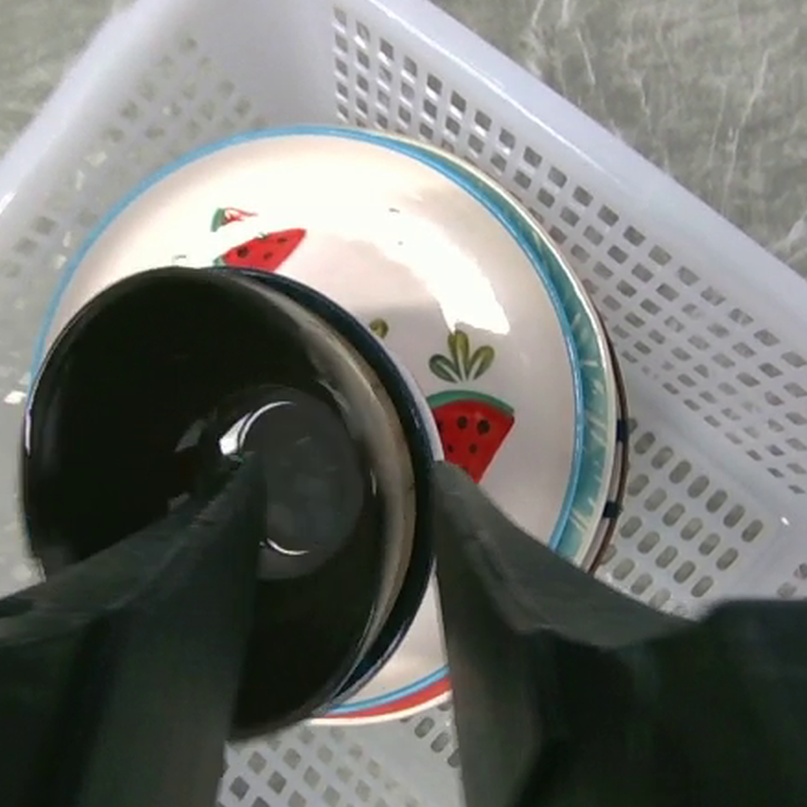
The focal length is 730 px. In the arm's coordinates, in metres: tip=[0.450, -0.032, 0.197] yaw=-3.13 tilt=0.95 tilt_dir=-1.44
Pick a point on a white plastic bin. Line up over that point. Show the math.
White plastic bin: at (791, 435)
Going straight down, the gripper lands at: (350, 478)
Error right in the picture ~ 0.136 m
Error up in the picture ~ 0.009 m
Picture right, in the arm's axes = (cos(yaw), sin(yaw)) = (cos(-3.13), sin(-3.13)) = (-1.000, -0.012)
Picture up, in the arm's axes = (-sin(yaw), cos(yaw)) = (0.012, -1.000)
Move = error right * picture right + error up * picture up = 0.136 * (-1.000, -0.012) + 0.009 * (0.012, -1.000) = (-0.136, -0.011) m
Target = tip + move = (0.450, -0.032) + (-0.136, -0.011) = (0.314, -0.043) m
Length of the move = sqrt((-0.136)**2 + (-0.011)**2) = 0.136 m
Lined up before moving (within 0.02 m)? 0.136 >= 0.02, so no
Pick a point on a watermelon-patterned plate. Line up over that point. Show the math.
Watermelon-patterned plate: at (352, 214)
Going straight down, the gripper lands at: (350, 478)
Error right in the picture ~ -0.019 m
Error up in the picture ~ 0.088 m
Picture right, in the arm's axes = (cos(yaw), sin(yaw)) = (cos(-3.13), sin(-3.13)) = (-1.000, -0.012)
Picture up, in the arm's axes = (-sin(yaw), cos(yaw)) = (0.012, -1.000)
Move = error right * picture right + error up * picture up = -0.019 * (-1.000, -0.012) + 0.088 * (0.012, -1.000) = (0.020, -0.088) m
Target = tip + move = (0.450, -0.032) + (0.020, -0.088) = (0.470, -0.120) m
Length of the move = sqrt(0.020**2 + (-0.088)**2) = 0.090 m
Lined up before moving (within 0.02 m)? 0.090 >= 0.02, so no
